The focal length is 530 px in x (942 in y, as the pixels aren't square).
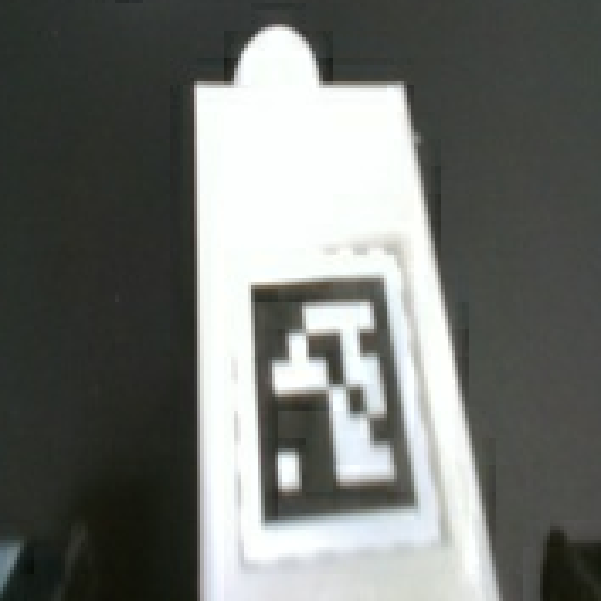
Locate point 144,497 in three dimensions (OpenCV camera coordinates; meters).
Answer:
(-0.029, 0.020, 0.098)

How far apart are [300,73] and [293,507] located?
61mm

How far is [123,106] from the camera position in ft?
0.419

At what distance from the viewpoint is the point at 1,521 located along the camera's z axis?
0.307ft

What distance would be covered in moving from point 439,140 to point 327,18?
0.118 feet

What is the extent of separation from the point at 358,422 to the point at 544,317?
72 mm

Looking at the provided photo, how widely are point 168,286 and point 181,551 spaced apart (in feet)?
0.108

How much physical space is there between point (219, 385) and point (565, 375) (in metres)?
0.084

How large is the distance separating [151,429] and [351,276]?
47 millimetres

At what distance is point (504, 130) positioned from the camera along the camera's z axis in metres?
0.140

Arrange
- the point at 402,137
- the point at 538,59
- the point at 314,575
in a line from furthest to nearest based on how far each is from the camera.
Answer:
the point at 538,59 → the point at 402,137 → the point at 314,575

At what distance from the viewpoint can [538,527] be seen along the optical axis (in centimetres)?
10.6

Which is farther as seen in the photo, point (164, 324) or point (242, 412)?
point (164, 324)

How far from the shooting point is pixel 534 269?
0.126 meters

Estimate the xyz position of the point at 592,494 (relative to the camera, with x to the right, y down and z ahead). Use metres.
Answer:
(0.058, 0.022, 0.110)

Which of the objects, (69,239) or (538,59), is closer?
(69,239)

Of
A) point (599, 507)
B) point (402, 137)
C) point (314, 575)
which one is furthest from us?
point (599, 507)

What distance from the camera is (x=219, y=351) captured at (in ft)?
0.229

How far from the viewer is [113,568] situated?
0.093m

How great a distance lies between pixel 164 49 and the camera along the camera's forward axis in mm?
136

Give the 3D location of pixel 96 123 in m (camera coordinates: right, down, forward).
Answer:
(-0.048, -0.023, 0.125)

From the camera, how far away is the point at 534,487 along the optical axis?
0.108 m

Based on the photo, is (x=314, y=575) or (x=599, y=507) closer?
(x=314, y=575)
